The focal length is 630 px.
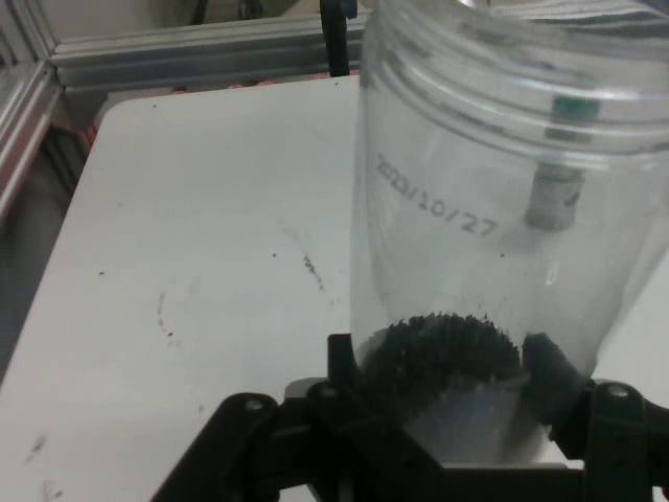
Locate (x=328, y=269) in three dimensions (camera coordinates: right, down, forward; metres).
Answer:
(-0.004, 0.014, 0.484)

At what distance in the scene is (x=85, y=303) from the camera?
486 millimetres

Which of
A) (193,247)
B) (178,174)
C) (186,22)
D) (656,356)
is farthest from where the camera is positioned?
(186,22)

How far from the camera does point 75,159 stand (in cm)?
97.4

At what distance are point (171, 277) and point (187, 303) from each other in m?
0.03

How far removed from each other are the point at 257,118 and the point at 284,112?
0.093 ft

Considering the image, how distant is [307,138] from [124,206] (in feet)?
0.59

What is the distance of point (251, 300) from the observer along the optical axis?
1.542ft

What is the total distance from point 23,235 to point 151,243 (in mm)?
448

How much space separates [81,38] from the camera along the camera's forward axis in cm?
90.1

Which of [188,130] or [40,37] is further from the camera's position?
[40,37]

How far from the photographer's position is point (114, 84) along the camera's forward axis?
2.945 ft

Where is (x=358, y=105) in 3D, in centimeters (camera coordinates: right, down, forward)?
(2.4, -14.8, 64.0)

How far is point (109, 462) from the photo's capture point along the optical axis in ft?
1.28

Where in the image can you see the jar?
[502,209]

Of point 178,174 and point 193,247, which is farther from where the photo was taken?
point 178,174

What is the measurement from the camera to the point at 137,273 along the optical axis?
0.50m

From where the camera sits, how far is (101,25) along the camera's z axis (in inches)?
48.46
